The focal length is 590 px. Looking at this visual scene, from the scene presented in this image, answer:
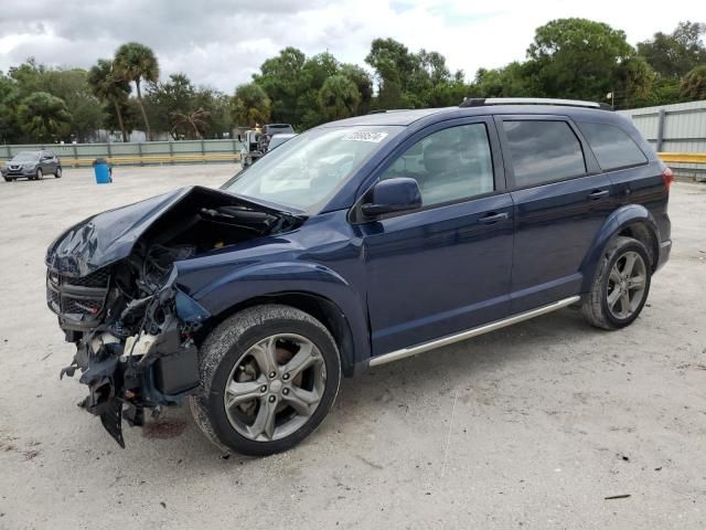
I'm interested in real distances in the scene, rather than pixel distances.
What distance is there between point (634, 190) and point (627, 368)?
1.47 metres

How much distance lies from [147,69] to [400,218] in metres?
51.3

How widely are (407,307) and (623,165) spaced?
2436 mm

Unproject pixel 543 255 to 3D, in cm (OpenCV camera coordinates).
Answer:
(134, -7, 414)

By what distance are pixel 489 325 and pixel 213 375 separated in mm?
1922

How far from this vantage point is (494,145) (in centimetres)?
393

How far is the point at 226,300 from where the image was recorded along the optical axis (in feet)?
9.39

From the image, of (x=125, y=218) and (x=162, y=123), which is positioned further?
(x=162, y=123)

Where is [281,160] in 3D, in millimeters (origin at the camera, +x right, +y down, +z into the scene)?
(-515, -754, 4254)

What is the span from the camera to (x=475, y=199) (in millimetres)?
3773

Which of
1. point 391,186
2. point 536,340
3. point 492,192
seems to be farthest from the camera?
point 536,340

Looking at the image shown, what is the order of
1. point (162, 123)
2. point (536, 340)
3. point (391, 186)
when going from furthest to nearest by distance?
point (162, 123), point (536, 340), point (391, 186)

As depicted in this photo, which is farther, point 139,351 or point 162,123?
point 162,123

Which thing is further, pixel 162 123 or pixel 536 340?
pixel 162 123

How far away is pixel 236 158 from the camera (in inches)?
1516

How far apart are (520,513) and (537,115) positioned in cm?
282

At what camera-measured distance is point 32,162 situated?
28359mm

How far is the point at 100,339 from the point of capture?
2893 millimetres

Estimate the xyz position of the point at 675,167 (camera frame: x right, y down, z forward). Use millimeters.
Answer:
(9499, -2874, 17312)

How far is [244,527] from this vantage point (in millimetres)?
2596

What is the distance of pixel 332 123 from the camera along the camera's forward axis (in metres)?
4.54

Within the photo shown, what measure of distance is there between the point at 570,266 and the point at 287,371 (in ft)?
7.91

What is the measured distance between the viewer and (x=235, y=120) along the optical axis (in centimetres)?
6044
